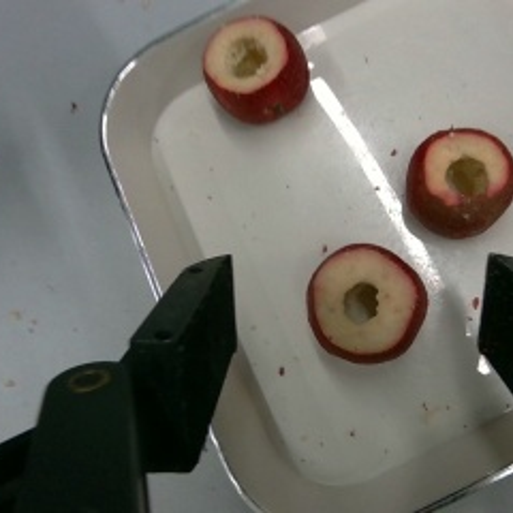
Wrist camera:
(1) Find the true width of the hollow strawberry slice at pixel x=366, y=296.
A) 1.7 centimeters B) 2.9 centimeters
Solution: B
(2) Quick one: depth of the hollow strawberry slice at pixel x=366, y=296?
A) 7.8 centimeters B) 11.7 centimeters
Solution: B
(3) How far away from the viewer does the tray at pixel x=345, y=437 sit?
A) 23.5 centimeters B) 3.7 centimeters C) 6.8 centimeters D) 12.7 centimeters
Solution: D
